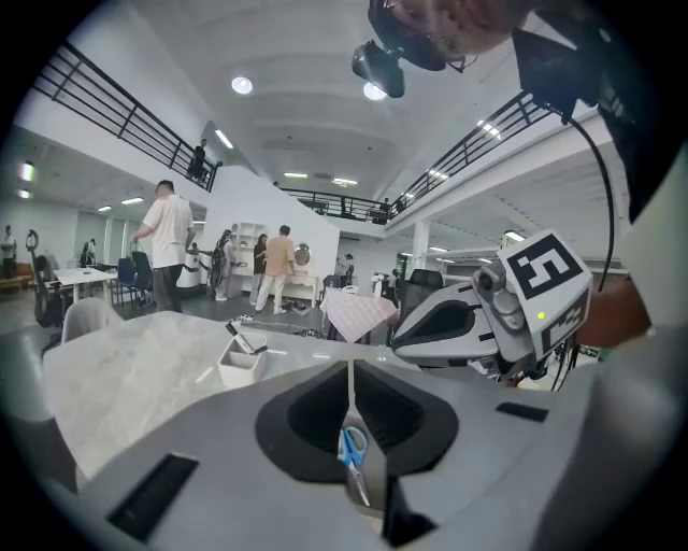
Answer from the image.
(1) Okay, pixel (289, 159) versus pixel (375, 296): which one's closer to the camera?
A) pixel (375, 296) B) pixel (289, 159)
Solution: A
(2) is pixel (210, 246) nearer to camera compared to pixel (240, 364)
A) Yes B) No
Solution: B
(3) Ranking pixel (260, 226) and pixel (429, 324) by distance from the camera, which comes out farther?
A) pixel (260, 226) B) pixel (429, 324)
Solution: A
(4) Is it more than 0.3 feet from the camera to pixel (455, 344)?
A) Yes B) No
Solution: A
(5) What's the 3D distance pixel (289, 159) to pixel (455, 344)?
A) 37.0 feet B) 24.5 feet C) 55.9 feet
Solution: B
